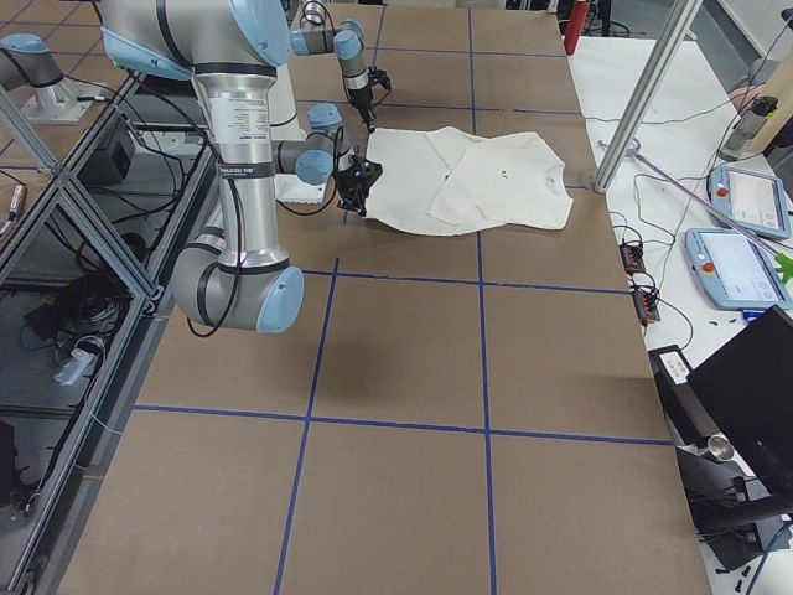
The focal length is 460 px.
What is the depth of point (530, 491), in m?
0.935
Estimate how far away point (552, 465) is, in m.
0.966
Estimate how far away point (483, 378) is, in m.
1.078
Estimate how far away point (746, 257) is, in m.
1.394
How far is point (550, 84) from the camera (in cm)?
178.9
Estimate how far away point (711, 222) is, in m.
1.504
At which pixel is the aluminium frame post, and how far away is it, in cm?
(679, 22), 102.4 cm
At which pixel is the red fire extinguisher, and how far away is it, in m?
(573, 36), 2.067 m
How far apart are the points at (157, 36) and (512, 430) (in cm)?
95.8
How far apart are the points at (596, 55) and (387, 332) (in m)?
1.823
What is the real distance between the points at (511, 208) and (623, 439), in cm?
70.4
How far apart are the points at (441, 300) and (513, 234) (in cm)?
32.2
